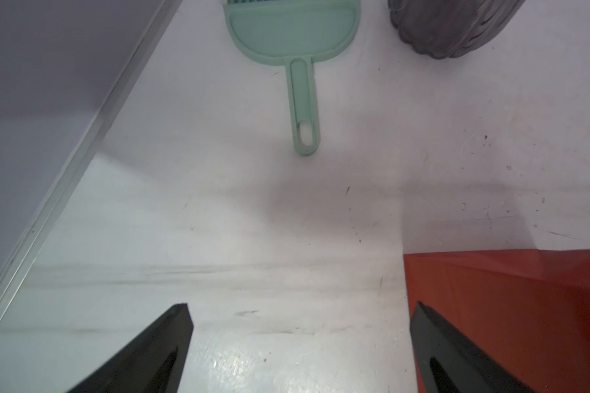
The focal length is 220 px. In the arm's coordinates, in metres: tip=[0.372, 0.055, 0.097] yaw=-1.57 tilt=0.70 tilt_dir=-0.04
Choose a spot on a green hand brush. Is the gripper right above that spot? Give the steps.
Green hand brush: pixel (292, 33)
Spot straight below the gripper: (307, 287)
Error right in the image ≈ -0.013 m
Error up in the image ≈ 0.204 m
Image right, in the arm's axes = (cos(yaw), sin(yaw)) = (cos(-1.57), sin(-1.57)) = (0.001, -1.000)
Image up, in the arm's axes = (-sin(yaw), cos(yaw)) = (1.000, 0.001)
Move = error right × image right + error up × image up = -0.013 × (0.001, -1.000) + 0.204 × (1.000, 0.001) = (0.204, 0.013) m
Target = tip + move = (0.372, 0.055) + (0.204, 0.013) = (0.576, 0.068) m
Distance to move = √(0.204² + 0.013²) = 0.204 m
Lined up (within 0.02 m)? 0.204 ≥ 0.02, so no
